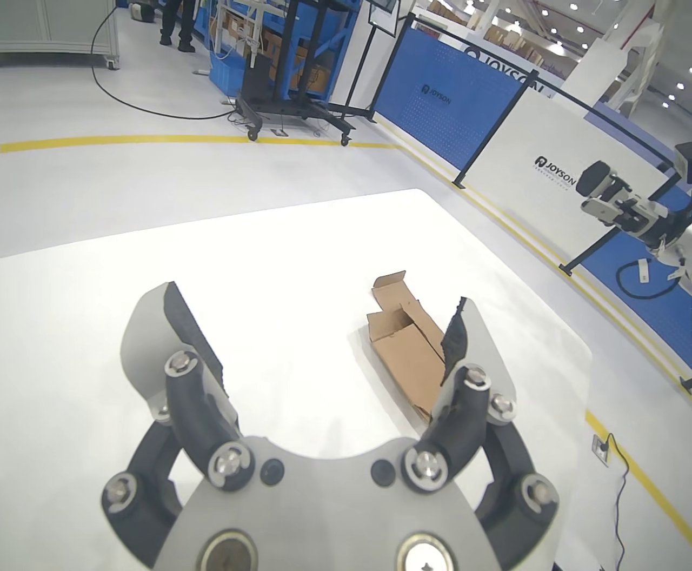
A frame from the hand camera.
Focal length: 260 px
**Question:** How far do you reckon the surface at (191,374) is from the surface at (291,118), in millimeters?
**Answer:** 3034 mm

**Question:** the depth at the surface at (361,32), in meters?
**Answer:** 2.546 m

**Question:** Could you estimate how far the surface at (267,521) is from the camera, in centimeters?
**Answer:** 4.8 cm

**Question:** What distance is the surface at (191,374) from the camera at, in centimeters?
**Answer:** 7.2 cm

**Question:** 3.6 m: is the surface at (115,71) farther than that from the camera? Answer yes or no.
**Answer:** No

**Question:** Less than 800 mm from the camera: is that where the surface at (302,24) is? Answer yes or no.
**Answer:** No

